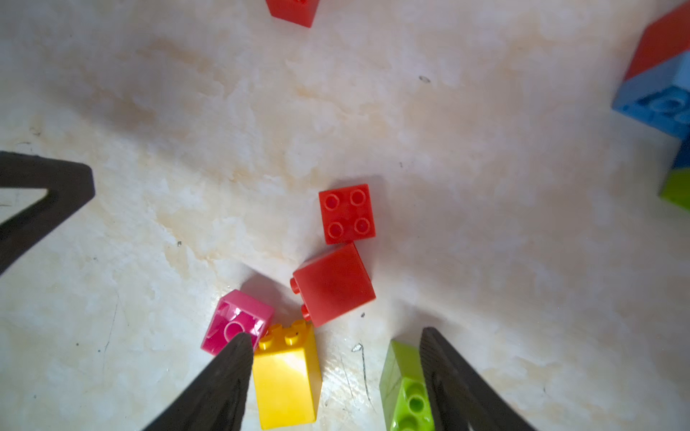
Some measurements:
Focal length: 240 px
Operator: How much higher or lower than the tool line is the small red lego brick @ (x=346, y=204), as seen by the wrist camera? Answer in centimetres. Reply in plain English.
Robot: Target offset 2.3 centimeters up.
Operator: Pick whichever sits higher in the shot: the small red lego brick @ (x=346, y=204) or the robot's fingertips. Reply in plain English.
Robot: The small red lego brick @ (x=346, y=204) is higher in the shot.
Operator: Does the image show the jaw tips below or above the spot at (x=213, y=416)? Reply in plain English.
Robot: The jaw tips appear above the spot at (x=213, y=416) in the image.
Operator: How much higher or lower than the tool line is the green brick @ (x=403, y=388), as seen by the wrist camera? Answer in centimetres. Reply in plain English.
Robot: Target offset 4.7 centimeters down.
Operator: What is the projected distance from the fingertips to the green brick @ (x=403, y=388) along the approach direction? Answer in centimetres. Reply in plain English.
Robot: 1.1 centimeters from the fingertips.
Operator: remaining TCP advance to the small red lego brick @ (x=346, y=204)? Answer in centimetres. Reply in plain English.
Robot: It's 7.3 centimeters.
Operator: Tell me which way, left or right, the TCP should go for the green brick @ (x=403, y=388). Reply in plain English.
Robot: Looks like right.
